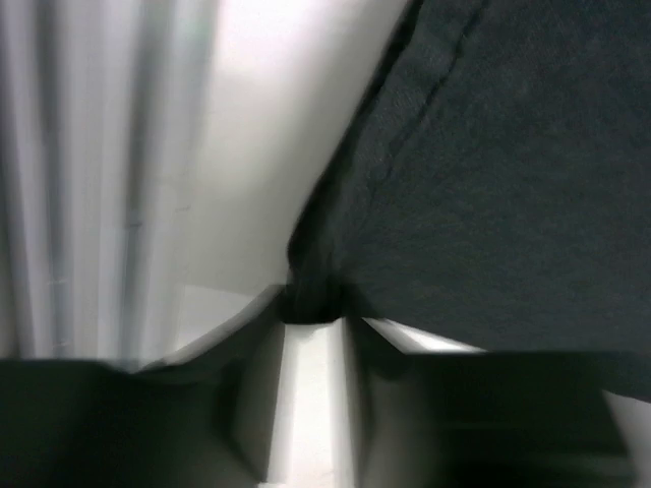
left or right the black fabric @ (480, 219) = Right.
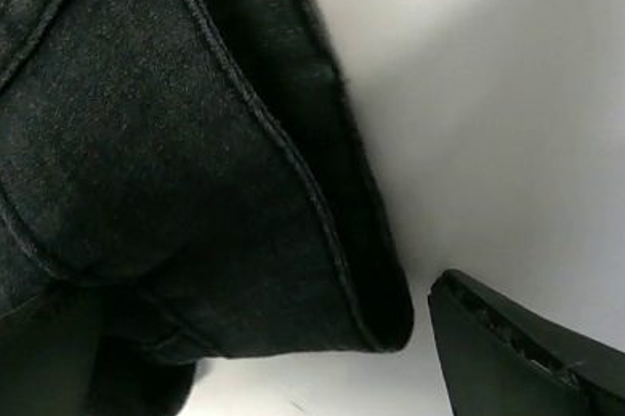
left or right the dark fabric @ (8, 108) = Left.
